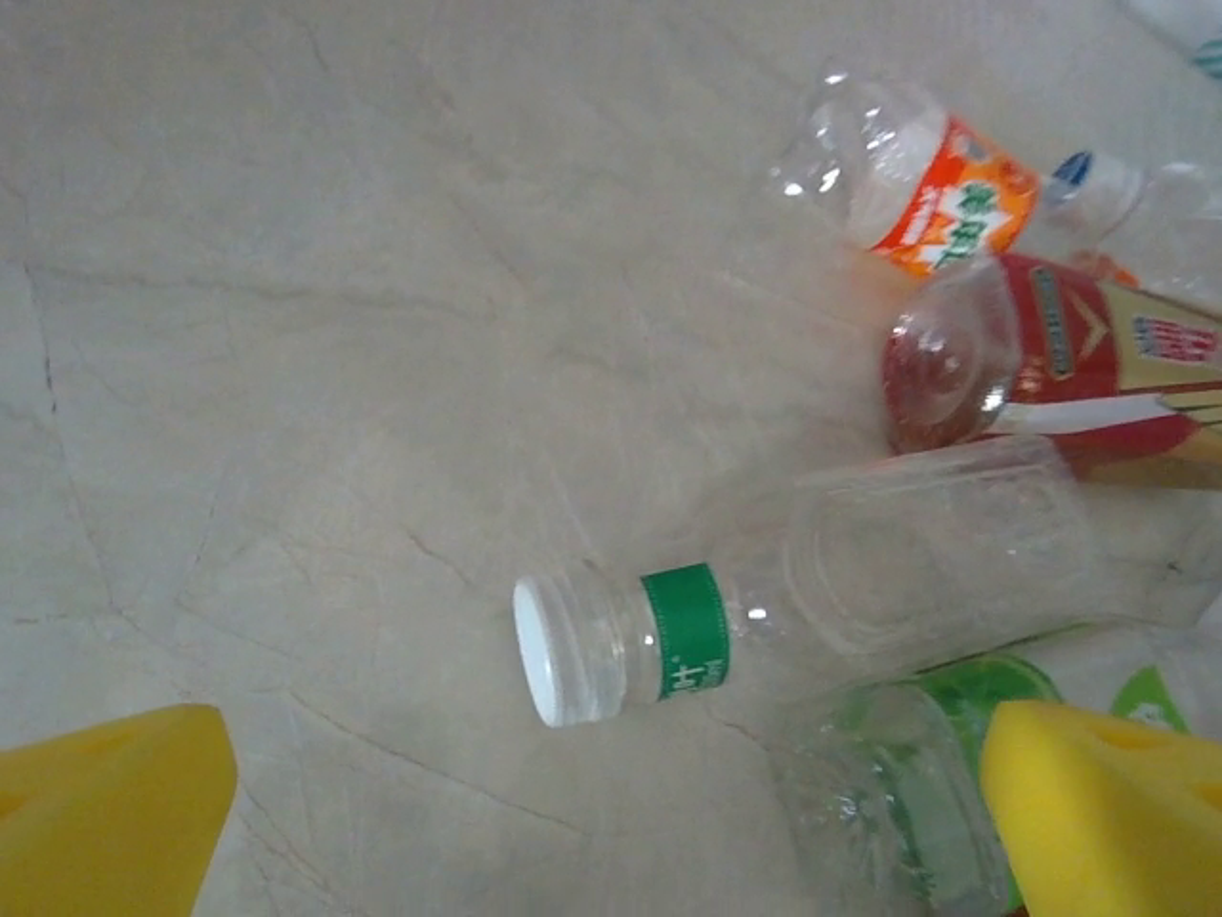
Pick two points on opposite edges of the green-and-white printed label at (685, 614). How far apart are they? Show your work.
True span ≈ 3.1 cm
Opposite edges: (679, 569), (697, 690)
Span in the image = √((697 - 679)² + (690 - 569)²) = 122 px
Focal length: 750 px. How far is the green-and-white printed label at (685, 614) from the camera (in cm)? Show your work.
Distance from the camera = focal length · true span / span in the image = 750 · 3.1 / 122 = 19.1 cm
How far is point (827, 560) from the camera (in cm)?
19.0
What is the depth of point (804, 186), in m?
0.284
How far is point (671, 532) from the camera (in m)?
0.243
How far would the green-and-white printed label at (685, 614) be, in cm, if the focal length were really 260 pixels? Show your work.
Distance from the camera = focal length · true span / span in the image = 260 · 3.1 / 122 = 6.6 cm
